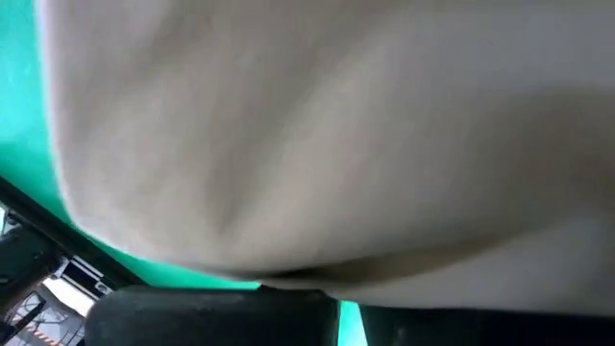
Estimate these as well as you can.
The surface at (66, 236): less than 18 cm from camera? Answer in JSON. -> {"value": false}
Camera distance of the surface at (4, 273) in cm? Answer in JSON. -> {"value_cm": 25.6}
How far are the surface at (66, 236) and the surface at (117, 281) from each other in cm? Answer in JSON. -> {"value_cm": 6.5}
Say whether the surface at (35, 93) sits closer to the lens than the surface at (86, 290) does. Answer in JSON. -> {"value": true}
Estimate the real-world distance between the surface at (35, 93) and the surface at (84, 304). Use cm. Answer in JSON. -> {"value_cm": 25.8}
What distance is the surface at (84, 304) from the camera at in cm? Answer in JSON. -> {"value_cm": 36.0}
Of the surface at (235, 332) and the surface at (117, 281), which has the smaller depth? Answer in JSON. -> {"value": "surface at (235, 332)"}
